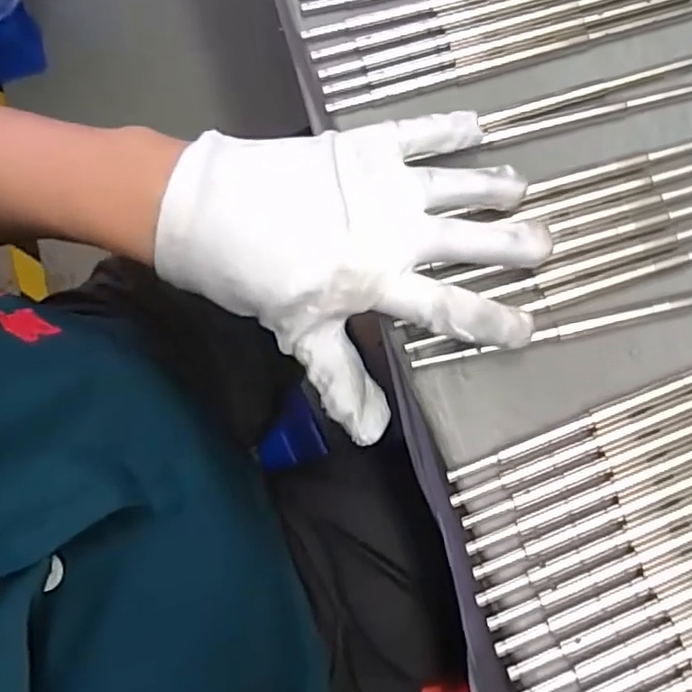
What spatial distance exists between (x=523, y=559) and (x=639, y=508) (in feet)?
0.18

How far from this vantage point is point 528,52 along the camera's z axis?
321 millimetres

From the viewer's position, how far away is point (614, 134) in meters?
0.31

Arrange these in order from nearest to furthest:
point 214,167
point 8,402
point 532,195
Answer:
point 8,402, point 214,167, point 532,195

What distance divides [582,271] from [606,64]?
0.12 meters

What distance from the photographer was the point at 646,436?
0.29m

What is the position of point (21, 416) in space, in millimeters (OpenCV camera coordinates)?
(-102, 20, 244)

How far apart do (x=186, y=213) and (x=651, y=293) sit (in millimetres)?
211

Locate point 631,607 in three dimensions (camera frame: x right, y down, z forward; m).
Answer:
(0.121, 0.109, 0.280)

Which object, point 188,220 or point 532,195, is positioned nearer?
point 188,220

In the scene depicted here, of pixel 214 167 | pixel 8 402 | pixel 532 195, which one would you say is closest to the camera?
pixel 8 402

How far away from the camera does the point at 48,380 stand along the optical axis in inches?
10.06

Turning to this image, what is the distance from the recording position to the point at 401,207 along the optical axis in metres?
0.29

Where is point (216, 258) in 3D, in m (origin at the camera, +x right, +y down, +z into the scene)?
(-0.048, -0.036, 0.271)

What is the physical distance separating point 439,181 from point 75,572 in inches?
7.70

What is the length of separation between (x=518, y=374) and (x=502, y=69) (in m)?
0.16

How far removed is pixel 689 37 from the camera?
0.31 m

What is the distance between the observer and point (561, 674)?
11.12 inches

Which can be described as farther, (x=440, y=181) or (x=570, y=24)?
(x=570, y=24)

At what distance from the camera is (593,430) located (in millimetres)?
291

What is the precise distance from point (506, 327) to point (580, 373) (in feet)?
0.17

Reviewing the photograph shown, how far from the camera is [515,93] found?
319mm
